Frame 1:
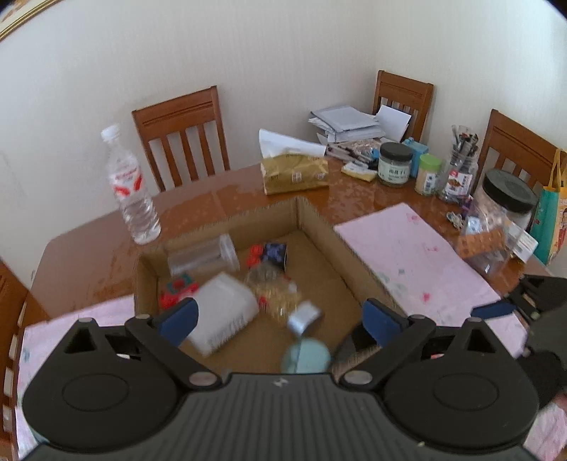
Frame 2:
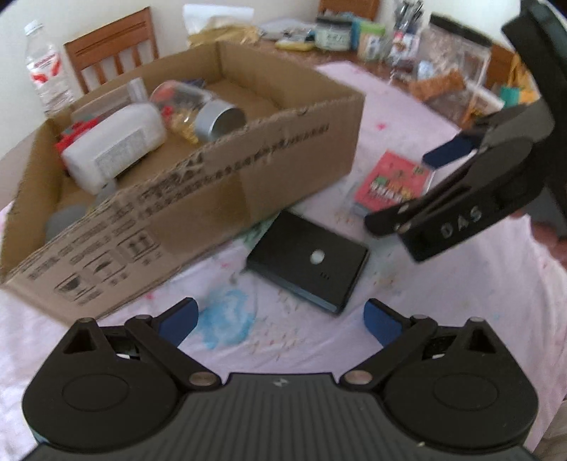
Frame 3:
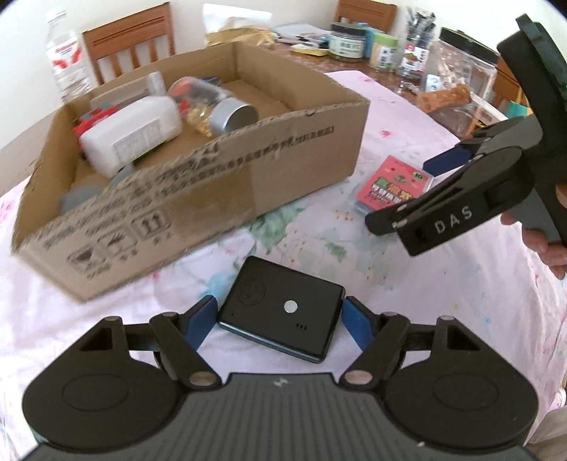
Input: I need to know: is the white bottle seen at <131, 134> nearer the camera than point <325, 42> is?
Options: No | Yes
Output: Yes
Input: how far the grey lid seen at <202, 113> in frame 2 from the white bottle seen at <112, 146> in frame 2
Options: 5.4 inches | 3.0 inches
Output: 3.0 inches
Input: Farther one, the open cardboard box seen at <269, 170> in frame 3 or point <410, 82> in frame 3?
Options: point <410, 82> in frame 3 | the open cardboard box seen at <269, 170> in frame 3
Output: point <410, 82> in frame 3
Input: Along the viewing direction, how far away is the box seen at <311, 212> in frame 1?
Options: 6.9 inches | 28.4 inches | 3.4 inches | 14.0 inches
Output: 14.0 inches
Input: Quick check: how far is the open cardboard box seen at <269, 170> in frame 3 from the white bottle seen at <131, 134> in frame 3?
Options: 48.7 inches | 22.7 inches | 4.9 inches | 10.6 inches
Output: 4.9 inches
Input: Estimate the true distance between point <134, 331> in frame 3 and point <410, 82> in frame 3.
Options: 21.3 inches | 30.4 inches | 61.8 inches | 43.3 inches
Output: 21.3 inches
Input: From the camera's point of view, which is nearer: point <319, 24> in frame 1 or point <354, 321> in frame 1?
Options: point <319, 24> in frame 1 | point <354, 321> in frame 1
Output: point <354, 321> in frame 1
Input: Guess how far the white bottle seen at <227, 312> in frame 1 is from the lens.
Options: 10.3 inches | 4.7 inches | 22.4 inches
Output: 10.3 inches
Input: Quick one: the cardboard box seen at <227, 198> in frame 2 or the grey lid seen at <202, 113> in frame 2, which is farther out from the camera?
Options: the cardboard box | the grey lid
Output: the grey lid
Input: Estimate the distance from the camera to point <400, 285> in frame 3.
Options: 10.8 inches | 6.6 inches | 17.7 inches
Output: 6.6 inches
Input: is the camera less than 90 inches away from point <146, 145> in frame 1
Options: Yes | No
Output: Yes
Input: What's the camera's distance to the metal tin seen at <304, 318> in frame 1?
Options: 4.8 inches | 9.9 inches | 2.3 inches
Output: 9.9 inches
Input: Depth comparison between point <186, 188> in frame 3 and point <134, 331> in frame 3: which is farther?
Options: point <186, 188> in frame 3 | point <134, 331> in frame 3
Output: point <186, 188> in frame 3
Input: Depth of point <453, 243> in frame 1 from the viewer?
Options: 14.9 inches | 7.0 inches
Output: 14.9 inches
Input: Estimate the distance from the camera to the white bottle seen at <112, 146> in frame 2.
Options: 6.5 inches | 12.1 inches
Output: 6.5 inches
